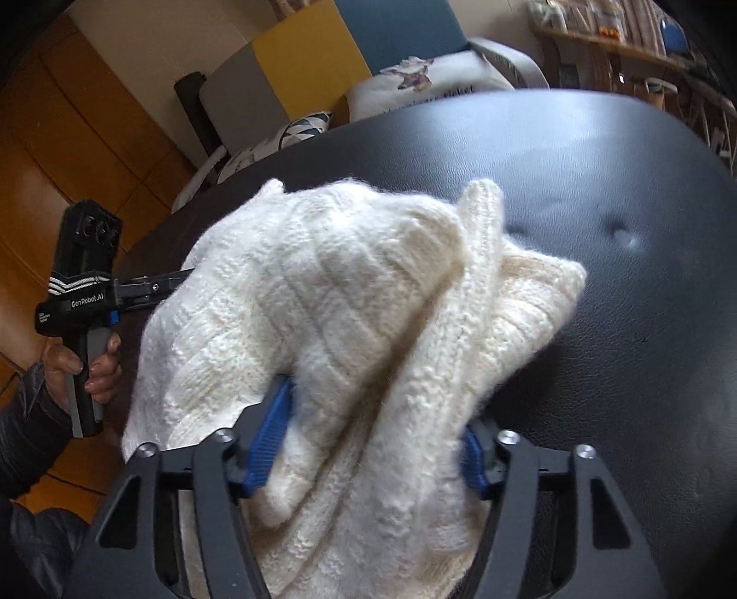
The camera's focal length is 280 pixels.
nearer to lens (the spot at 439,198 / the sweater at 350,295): sweater at 350,295
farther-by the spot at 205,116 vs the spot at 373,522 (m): 0.928
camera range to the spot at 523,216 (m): 0.214
